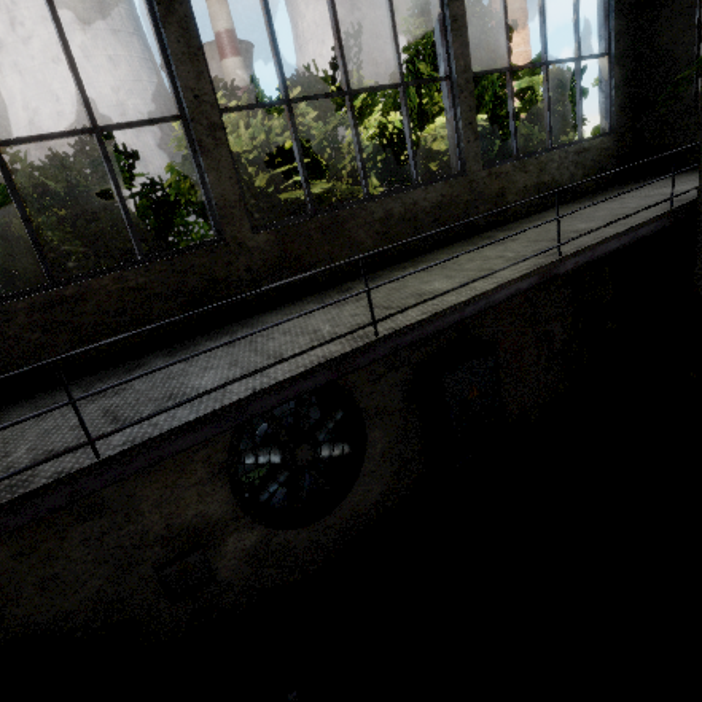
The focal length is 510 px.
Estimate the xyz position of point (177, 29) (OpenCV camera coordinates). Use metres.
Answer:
(-1.78, -3.21, 5.48)

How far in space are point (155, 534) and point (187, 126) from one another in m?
4.62

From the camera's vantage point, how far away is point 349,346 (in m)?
4.22

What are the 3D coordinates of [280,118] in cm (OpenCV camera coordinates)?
(-179, -563, 1325)

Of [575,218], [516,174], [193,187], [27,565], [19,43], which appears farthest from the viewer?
[19,43]

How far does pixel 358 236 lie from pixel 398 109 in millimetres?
8512

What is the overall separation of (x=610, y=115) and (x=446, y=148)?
399cm

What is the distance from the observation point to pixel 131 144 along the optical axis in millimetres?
64611

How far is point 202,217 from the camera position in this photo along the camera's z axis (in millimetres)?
16237

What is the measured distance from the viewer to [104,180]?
1884cm

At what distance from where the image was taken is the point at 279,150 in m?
12.3

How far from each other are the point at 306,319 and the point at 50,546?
3.69 meters

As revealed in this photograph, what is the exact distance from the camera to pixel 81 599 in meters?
5.38

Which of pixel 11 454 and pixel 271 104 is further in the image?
pixel 271 104

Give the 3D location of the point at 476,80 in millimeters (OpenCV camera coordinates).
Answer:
(4288, -9228, 19101)

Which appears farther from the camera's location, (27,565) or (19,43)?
(19,43)

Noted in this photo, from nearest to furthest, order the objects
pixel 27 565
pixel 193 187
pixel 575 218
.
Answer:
1. pixel 27 565
2. pixel 575 218
3. pixel 193 187

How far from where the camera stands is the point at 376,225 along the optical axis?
286 inches

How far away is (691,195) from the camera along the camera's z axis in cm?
751

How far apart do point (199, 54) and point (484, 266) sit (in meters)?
3.79

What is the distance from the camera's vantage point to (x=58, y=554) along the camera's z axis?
17.0 feet

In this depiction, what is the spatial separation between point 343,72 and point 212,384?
4713 millimetres

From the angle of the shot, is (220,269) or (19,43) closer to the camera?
(220,269)
